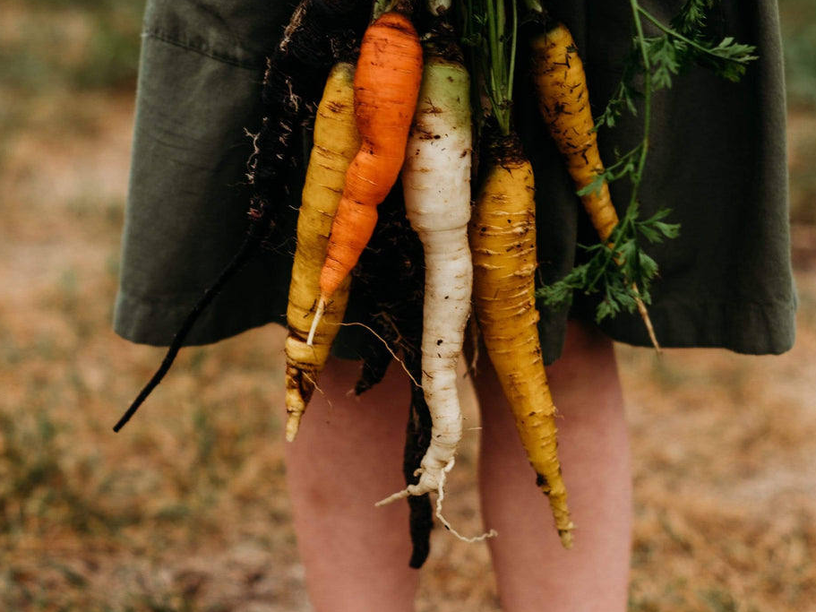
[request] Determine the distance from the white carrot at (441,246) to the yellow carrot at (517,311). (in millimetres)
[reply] It's about 58 mm.
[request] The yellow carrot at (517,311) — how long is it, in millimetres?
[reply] Approximately 216 mm.
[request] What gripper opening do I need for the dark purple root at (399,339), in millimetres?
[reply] 30 mm, roughly.
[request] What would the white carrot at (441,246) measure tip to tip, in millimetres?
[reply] Approximately 226 mm.
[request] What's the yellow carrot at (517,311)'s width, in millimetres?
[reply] I'd put it at 31 mm.
